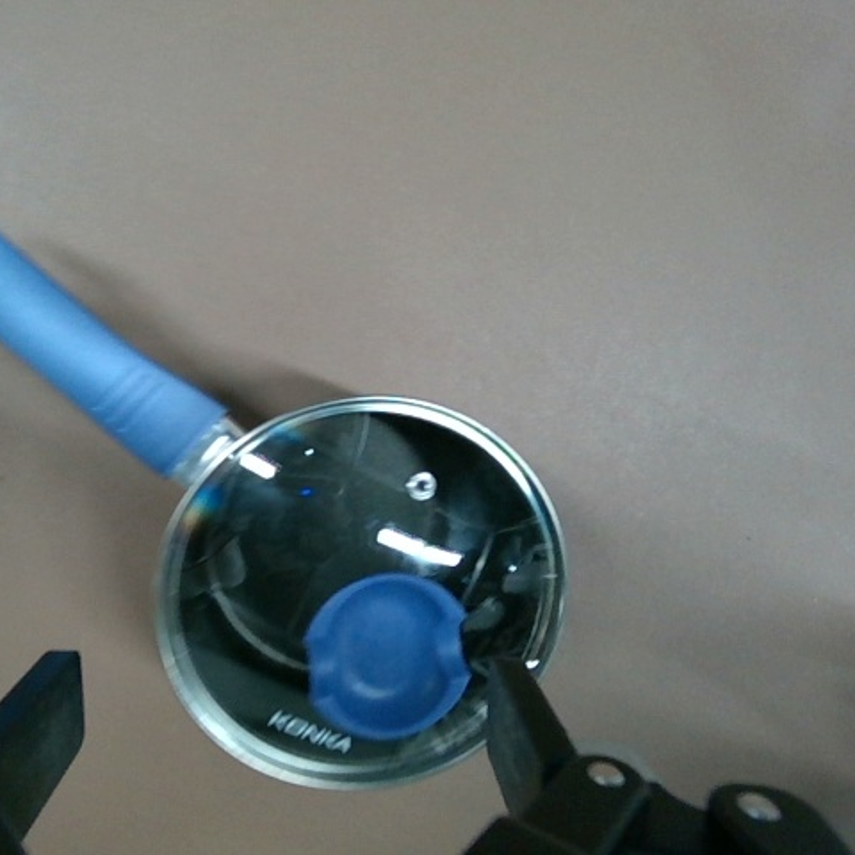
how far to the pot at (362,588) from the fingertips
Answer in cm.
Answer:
I estimate 8.0cm.
